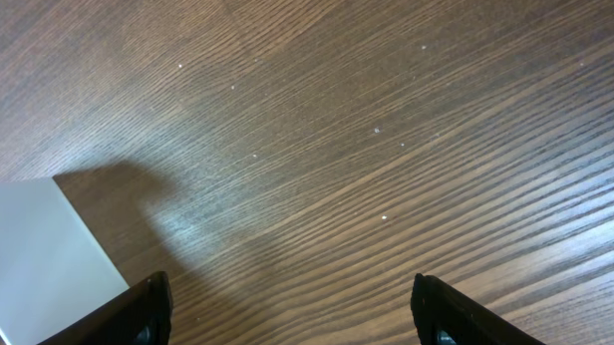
Input: Which is farther out, the spot at <274, 313> or the spot at <474, 120>?
Options: the spot at <474, 120> | the spot at <274, 313>
Output: the spot at <274, 313>
Input: Estimate the distance between the camera and the spot at <564, 268>.
Options: 23.6 cm | 7.6 cm | 41.6 cm | 13.4 cm
Output: 23.6 cm
Input: What's the z-distance of the spot at <383, 48> from the camera?
Options: 23.9 cm | 15.6 cm
Output: 23.9 cm
Input: I need the actual distance from the spot at <274, 313> to the spot at <378, 161>, not the on-screen one.
Options: 16.0 cm | 9.0 cm | 28.5 cm
Output: 16.0 cm
Input: I'm trying to figure out if the spot at <2, 315> or the spot at <10, 202> is closer to the camera. Which?
Options: the spot at <10, 202> | the spot at <2, 315>
Output: the spot at <2, 315>
Input: Guess how far the spot at <378, 161> is from the lens.
Options: 14.4 cm | 25.0 cm
Output: 25.0 cm
